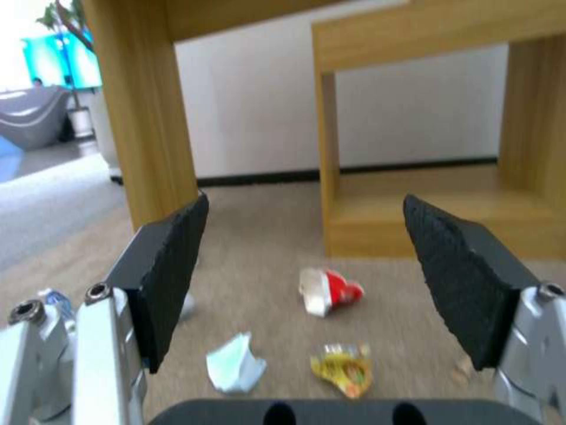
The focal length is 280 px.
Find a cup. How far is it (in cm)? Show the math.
Pixel: (329, 291)
Edges: (299, 289), (360, 298)
Apparent size = sqrt((360 - 299)^2 + (298 - 289)^2) = 62 px
Actual size: about 14.1 cm
Depth = focal length * actual size / apparent size = 280 * 14.1 / 62 = 63.7 cm
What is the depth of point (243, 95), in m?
1.45
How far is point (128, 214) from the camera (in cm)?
143.7
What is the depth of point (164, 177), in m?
1.12
